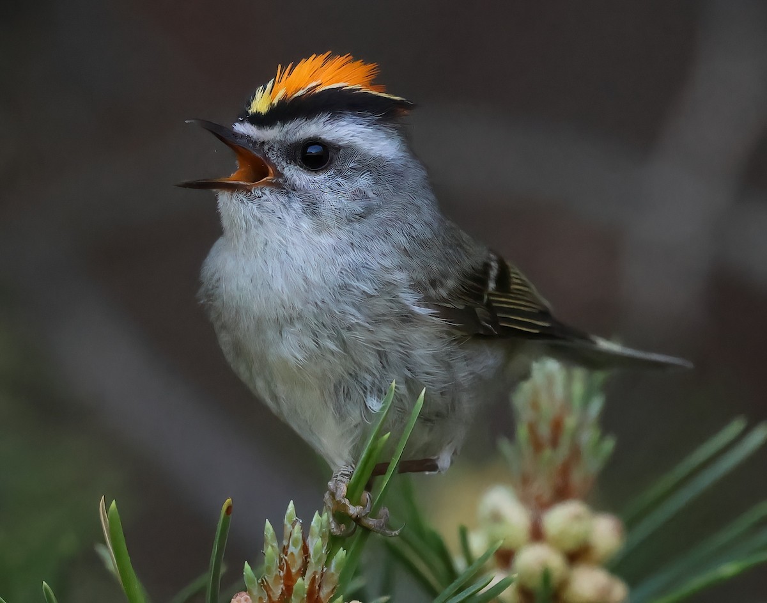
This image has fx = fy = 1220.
Prompt: How wide does the hand have to open to take the bird? Answer in mm.
Response: It's about 36 millimetres across.

Prompt: Straight-line distance, the bird @ column 364, row 279 to the green pine needle @ column 384, row 480? Answer in mm.
Response: Best guess: 40 millimetres.

Prompt: Depth-wise, the green pine needle @ column 384, row 480 or the bird: which comes first?
Response: Looks like the green pine needle.

